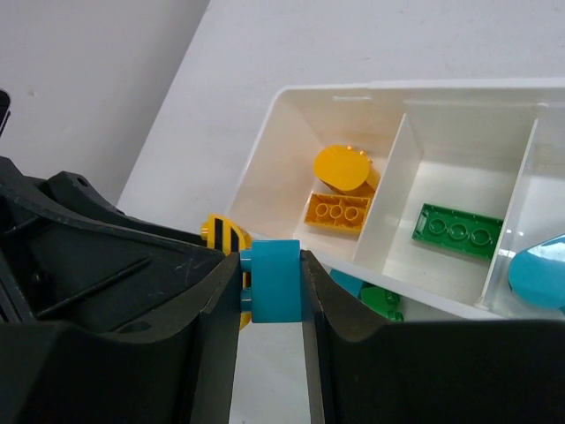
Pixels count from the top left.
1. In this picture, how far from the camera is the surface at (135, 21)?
0.635 metres.
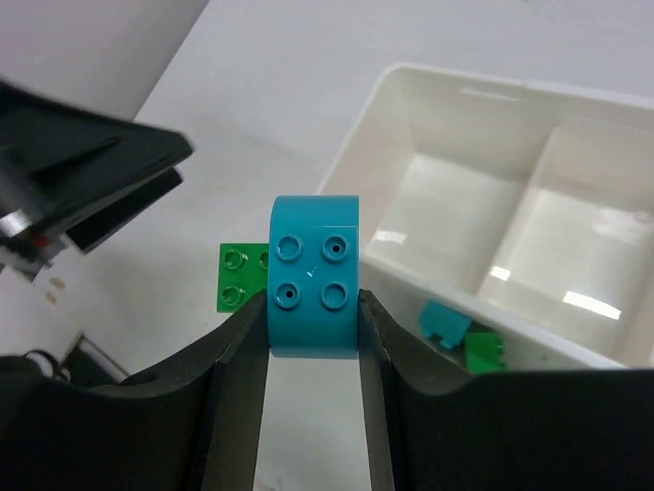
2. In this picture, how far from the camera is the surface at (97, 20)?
0.519 metres.
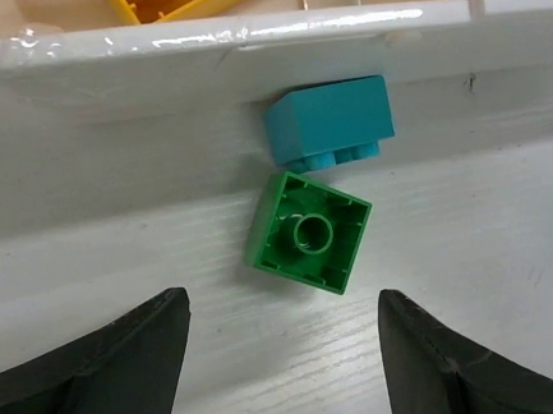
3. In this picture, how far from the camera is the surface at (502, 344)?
0.199 metres.
